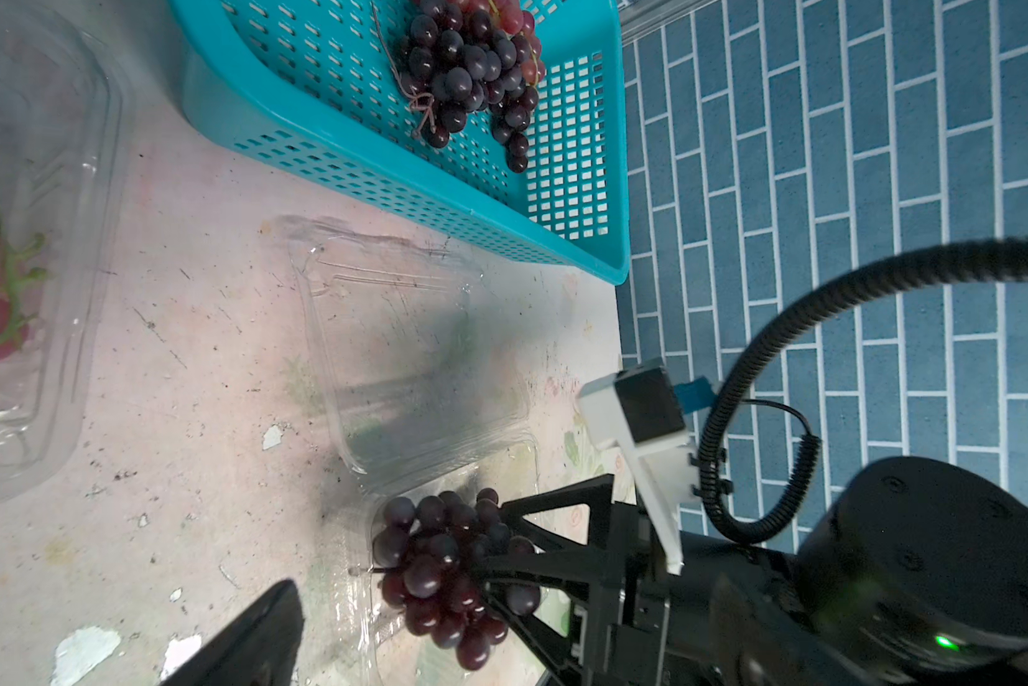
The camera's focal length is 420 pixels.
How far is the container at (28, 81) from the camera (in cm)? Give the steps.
Actual size ~ 17.2 cm
Edges: (23, 4), (23, 489)
Size in pixels = 489 - 4 = 485 px
Distance from the camera = focal length * actual size / size in pixels = 420 * 17.2 / 485 = 14.9 cm
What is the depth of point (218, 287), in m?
0.21
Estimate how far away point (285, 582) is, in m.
0.09
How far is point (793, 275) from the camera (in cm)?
57.9
